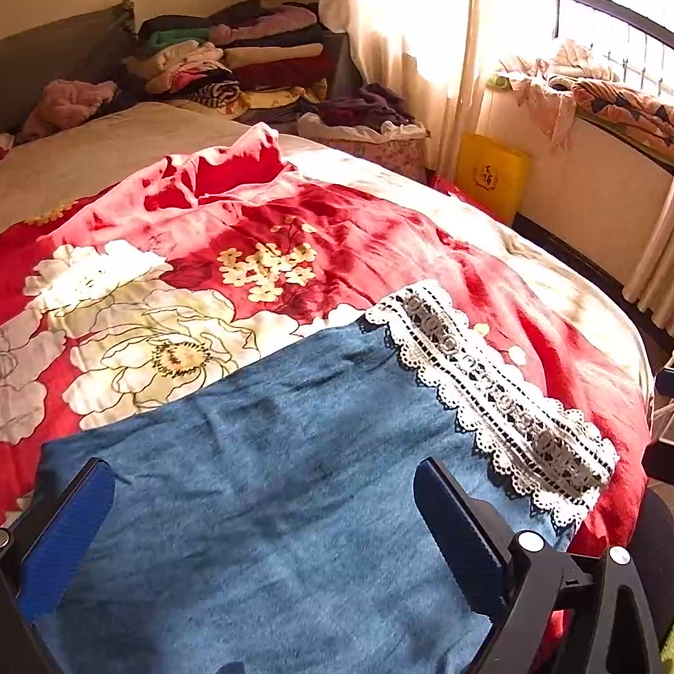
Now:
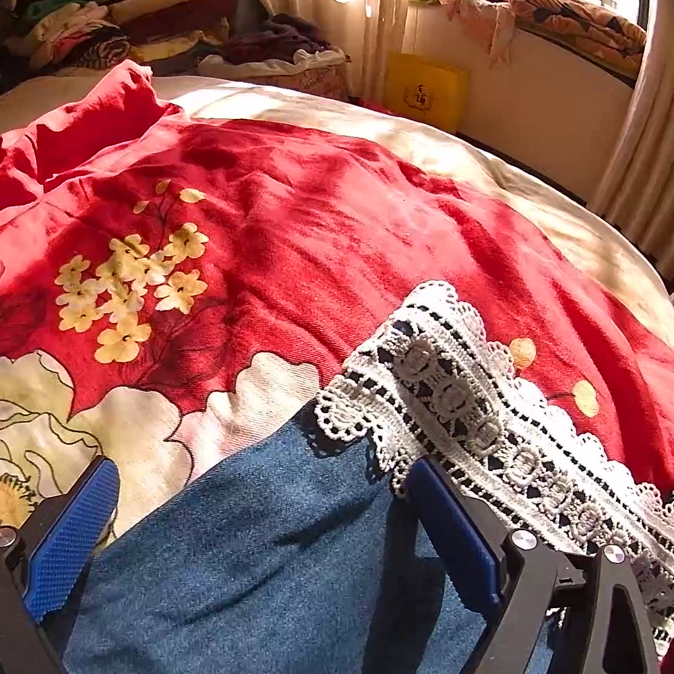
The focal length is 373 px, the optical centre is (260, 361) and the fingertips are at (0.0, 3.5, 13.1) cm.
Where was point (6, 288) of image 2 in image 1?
[181, 255]
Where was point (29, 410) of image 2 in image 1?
[204, 315]
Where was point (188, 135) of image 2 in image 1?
[304, 190]
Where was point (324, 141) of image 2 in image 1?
[391, 208]
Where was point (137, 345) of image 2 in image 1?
[274, 296]
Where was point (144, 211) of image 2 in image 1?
[277, 231]
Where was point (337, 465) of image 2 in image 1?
[371, 334]
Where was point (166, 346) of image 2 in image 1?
[291, 297]
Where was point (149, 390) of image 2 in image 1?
[281, 314]
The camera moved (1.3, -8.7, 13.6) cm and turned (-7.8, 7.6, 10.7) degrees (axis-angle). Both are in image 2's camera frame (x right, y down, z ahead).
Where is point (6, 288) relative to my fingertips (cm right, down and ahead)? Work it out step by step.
Same point in image 1: (181, 255)
Lens distortion: too large to triangulate
Estimated depth ≈ 19.5 cm
Right of the camera ≈ -16.3 cm
Down from the camera ≈ -4.6 cm
Offset = (right, down, depth) − fingertips = (-16.3, -4.6, 19.5) − (0.0, 3.5, 13.1) = (-16.3, -8.1, 6.4) cm
Between the fingers? no
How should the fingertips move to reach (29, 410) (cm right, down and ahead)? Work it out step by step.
Same point in image 1: (204, 315)
Lens distortion: too large to triangulate
Estimated depth ≈ 14.6 cm
Right of the camera ≈ -10.6 cm
Down from the camera ≈ 2.3 cm
Offset = (right, down, depth) − fingertips = (-10.6, 2.3, 14.6) − (0.0, 3.5, 13.1) = (-10.6, -1.2, 1.5) cm
Between the fingers? no
